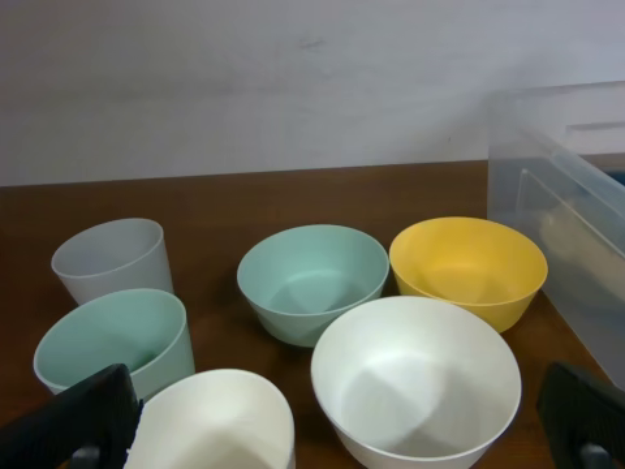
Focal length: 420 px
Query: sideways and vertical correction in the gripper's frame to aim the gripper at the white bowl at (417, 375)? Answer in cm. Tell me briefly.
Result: Move the gripper 5.0 cm right and 13.6 cm down.
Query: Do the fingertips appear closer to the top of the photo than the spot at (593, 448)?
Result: Yes.
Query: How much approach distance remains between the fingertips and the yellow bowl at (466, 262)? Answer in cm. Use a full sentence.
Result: Depth-wise, along the approach, the yellow bowl at (466, 262) lies in front of the fingers by 26.9 cm.
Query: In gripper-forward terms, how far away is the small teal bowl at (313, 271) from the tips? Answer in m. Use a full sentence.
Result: The forward offset of the small teal bowl at (313, 271) from the gripper's fingertips along the approach axis is 0.268 m.
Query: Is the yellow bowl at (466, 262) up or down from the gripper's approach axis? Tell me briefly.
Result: Move the gripper down.
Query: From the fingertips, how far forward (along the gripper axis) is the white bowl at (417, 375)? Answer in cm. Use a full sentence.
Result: The along-axis distance from the fingertips to the white bowl at (417, 375) works out to 14.2 cm.
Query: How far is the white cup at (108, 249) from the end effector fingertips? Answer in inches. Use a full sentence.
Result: The straight-line distance between the gripper tips and the white cup at (108, 249) is 12.0 in.
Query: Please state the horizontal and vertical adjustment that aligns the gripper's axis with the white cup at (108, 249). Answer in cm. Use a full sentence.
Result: It's 18.7 cm left and 8.5 cm down in the gripper's frame.
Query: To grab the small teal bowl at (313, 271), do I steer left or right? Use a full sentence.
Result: Compared with the jaws, the small teal bowl at (313, 271) is off to the left.
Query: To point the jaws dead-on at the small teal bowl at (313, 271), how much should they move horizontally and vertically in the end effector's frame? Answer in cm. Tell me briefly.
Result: Go 2.8 cm left and 13.1 cm down.
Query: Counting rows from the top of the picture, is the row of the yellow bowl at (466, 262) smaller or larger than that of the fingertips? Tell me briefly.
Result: The row number is smaller for the yellow bowl at (466, 262).
